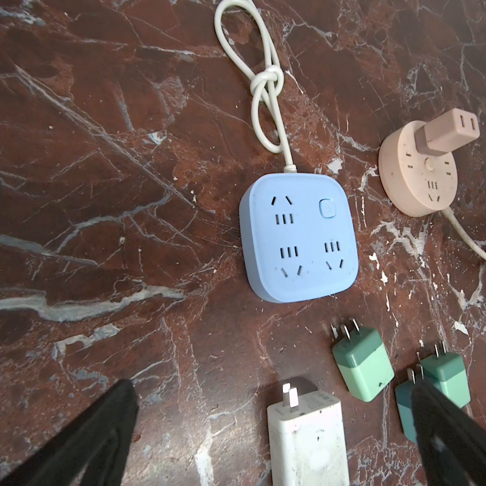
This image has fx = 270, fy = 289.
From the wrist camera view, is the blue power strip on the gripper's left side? No
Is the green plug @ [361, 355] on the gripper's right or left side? Right
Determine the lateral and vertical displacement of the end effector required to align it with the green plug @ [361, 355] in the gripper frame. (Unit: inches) 2.9 inches right and 3.8 inches down
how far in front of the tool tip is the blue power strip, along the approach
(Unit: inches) About 5.3 inches
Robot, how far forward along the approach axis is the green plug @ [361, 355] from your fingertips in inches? About 4.1 inches
